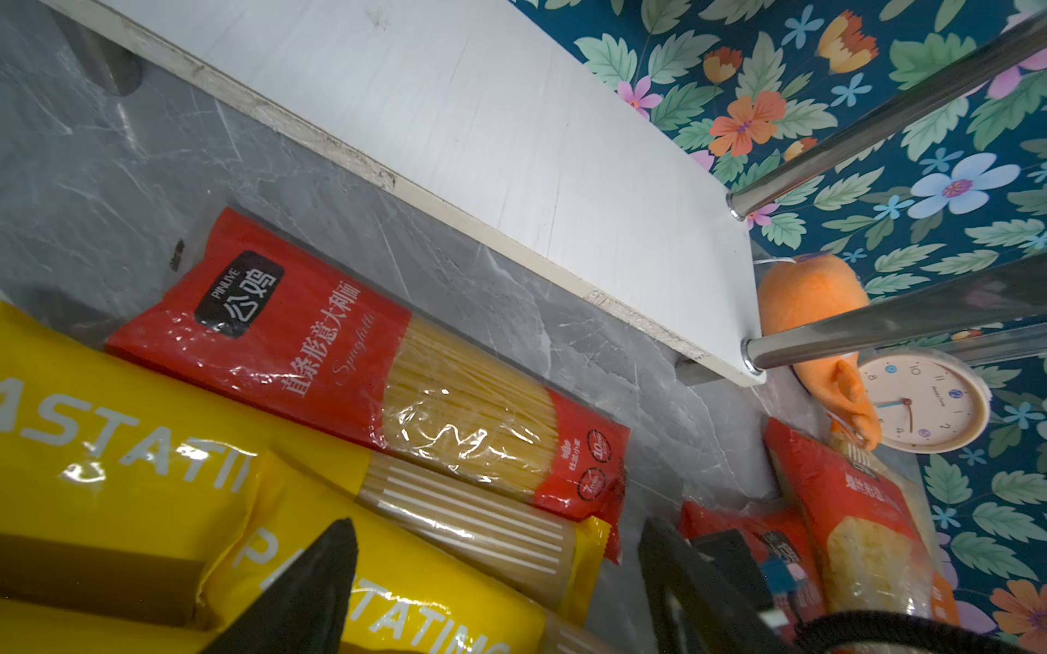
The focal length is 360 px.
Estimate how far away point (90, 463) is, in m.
0.129
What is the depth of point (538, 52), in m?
0.285
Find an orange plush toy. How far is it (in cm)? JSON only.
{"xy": [812, 289], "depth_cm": 39.0}
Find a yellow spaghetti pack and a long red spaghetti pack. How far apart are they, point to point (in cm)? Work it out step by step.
Yellow spaghetti pack: at (128, 455), depth ≈ 13.3 cm
Long red spaghetti pack: at (266, 328), depth ≈ 16.9 cm
Offset in the image plane ≈ 5.2 cm
Depth offset = 16.9 - 13.3 = 3.6 cm
Straight-line distance = √(offset in the image plane² + depth offset²) = √(5.2² + 3.6²) = 6.3 cm
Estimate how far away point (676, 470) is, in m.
0.319
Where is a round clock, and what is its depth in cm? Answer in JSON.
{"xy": [928, 396], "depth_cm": 45.2}
